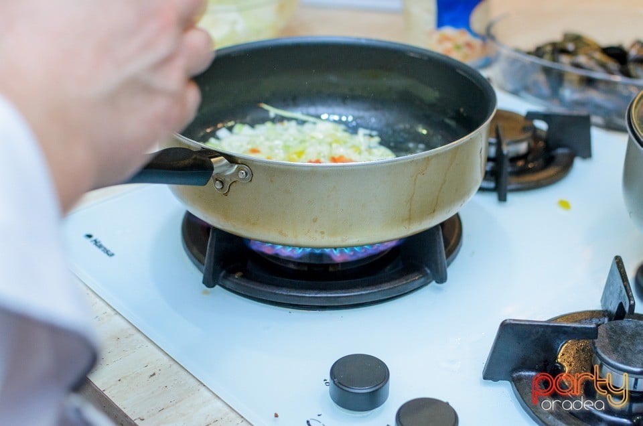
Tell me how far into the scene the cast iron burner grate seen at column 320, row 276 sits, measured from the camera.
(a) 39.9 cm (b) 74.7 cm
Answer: b
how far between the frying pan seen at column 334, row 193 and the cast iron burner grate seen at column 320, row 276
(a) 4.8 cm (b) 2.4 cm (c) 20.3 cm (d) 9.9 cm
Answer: d
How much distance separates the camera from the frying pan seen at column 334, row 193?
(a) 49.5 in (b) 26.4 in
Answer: b
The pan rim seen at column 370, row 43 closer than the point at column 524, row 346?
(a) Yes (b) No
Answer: b
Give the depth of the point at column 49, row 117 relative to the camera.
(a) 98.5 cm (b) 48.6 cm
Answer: b
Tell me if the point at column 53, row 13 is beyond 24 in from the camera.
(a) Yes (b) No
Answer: b
